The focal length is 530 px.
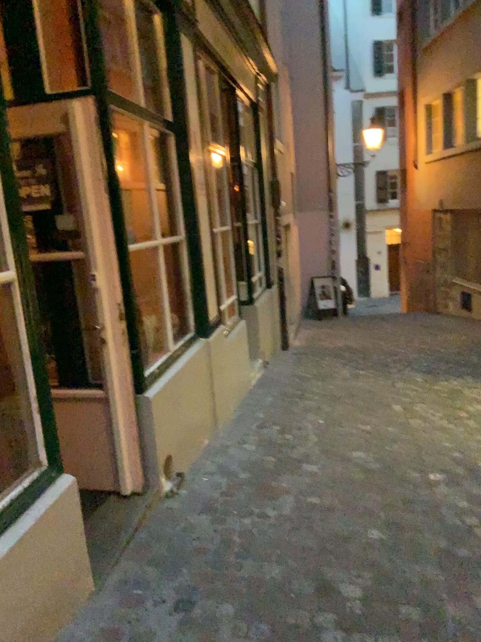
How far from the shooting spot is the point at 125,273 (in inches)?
109

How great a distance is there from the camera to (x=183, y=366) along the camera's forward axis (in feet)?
11.6

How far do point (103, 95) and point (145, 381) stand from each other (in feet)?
5.05

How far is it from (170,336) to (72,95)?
184 centimetres

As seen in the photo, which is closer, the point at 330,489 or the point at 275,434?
the point at 330,489

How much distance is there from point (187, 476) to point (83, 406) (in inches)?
33.0

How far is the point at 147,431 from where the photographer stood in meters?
2.92

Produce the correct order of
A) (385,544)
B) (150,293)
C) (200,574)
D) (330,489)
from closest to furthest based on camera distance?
(200,574)
(385,544)
(330,489)
(150,293)

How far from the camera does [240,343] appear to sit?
16.0 feet

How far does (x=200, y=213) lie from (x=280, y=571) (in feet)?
8.29

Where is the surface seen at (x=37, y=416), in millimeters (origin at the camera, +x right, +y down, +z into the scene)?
(-760, 385, 1990)

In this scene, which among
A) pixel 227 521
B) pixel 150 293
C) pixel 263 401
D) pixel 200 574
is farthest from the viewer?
pixel 263 401

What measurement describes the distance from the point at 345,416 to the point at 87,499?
234 centimetres

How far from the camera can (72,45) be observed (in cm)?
263

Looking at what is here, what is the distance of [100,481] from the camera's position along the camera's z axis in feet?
9.69

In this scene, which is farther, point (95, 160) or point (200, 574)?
point (95, 160)

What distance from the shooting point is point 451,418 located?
432 centimetres

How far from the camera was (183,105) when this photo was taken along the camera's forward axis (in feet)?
12.3

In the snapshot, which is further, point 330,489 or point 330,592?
point 330,489

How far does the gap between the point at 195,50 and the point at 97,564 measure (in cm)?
349

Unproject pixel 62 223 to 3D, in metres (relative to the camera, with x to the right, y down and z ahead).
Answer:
(-0.94, -0.48, 2.80)

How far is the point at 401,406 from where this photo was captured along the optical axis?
467 cm

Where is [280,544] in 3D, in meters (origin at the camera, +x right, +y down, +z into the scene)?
(0.19, 1.09, 2.50)
